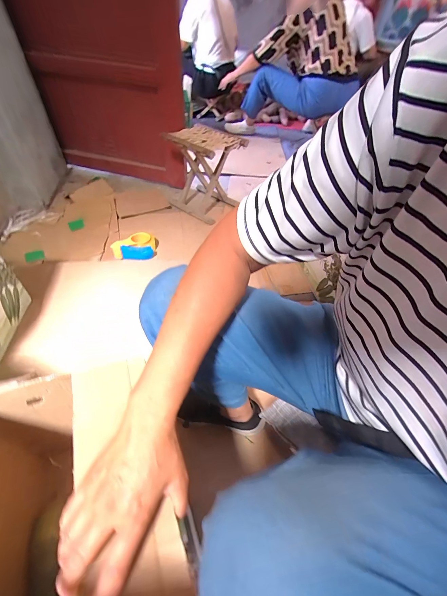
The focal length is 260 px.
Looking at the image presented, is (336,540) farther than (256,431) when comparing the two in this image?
No

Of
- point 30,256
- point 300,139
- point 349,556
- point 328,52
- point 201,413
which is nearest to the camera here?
point 349,556

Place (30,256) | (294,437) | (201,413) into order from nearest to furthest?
(294,437), (201,413), (30,256)

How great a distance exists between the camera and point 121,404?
355mm

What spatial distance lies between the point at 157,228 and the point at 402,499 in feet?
3.866

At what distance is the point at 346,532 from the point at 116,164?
1692mm

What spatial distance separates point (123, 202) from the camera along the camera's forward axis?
131.9 centimetres

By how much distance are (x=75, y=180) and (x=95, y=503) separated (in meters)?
1.677

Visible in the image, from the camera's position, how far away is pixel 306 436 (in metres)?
0.479

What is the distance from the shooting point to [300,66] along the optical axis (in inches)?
69.69

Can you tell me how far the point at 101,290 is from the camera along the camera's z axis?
104.3cm

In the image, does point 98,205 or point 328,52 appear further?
point 328,52

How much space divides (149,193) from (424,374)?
1462mm

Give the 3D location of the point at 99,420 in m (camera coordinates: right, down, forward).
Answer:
(-0.157, 0.155, 0.333)

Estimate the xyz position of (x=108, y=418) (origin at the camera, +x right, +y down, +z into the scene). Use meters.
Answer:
(-0.147, 0.155, 0.338)

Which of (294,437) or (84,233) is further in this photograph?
(84,233)

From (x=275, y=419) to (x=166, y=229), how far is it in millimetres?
949

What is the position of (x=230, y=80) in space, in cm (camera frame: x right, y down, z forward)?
(5.1, -166.9, 202.5)

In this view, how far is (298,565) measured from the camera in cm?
15.7

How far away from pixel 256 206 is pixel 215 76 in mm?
2721

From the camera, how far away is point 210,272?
0.307 m

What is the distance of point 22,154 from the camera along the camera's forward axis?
3.861 feet

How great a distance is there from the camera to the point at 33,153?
1233mm
